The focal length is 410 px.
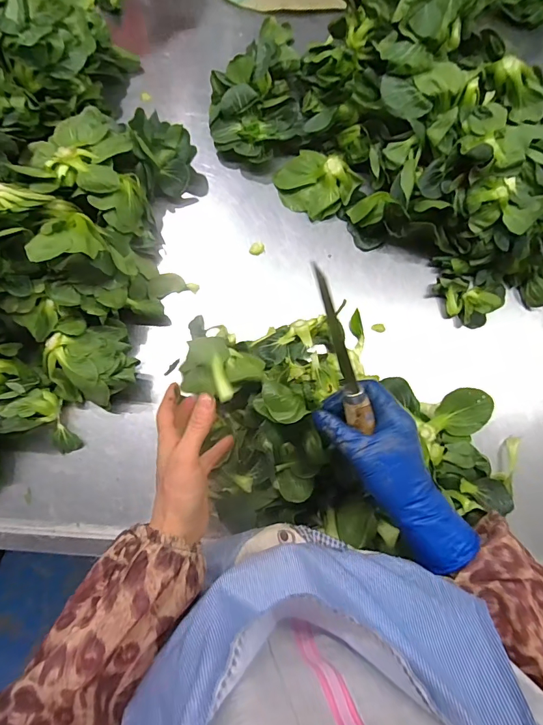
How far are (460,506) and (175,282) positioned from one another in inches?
16.99

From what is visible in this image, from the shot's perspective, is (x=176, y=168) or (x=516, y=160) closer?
(x=516, y=160)

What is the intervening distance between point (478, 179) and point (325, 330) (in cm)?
25.5

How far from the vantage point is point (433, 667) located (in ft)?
0.692

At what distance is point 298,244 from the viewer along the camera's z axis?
22.28 inches

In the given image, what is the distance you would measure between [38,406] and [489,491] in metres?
0.519

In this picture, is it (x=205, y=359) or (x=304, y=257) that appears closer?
(x=205, y=359)

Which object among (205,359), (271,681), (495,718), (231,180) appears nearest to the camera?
(495,718)

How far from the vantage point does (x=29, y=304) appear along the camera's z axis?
46.8cm

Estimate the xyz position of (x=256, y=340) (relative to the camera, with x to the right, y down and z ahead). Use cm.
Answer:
(-1.9, -2.8, 52.7)

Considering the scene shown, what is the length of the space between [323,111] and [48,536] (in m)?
0.625

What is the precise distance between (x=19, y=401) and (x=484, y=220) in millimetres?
584

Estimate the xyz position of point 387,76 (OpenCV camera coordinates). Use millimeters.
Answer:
(140, -345, 501)

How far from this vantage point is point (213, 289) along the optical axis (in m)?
0.555

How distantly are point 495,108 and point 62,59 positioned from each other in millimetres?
547

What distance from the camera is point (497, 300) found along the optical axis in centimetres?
50.6

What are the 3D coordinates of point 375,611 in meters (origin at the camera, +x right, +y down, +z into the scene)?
(0.062, 0.149, 0.249)

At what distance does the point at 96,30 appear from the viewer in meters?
0.588

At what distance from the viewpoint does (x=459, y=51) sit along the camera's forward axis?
57.9 cm

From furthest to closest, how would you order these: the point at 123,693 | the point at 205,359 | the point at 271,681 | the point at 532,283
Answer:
the point at 532,283, the point at 205,359, the point at 123,693, the point at 271,681

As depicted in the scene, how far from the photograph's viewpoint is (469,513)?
0.451 meters

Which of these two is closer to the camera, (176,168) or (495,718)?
(495,718)

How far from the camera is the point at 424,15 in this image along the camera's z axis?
48.0 centimetres
